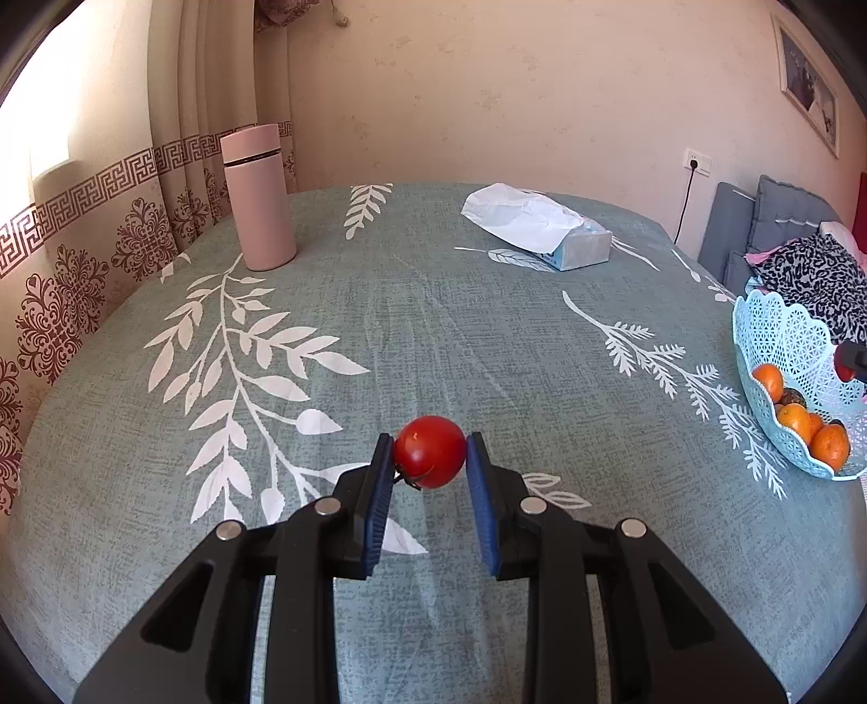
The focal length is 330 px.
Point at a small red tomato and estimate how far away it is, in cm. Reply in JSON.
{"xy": [430, 450], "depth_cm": 11.4}
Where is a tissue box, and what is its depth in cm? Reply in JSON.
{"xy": [548, 230], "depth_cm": 30.4}
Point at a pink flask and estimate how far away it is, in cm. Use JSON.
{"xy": [257, 197], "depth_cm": 28.4}
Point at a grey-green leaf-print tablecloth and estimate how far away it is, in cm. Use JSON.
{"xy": [433, 324], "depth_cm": 25.8}
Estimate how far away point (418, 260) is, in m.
0.335
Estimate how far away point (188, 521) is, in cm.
12.9
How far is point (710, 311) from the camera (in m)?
0.292
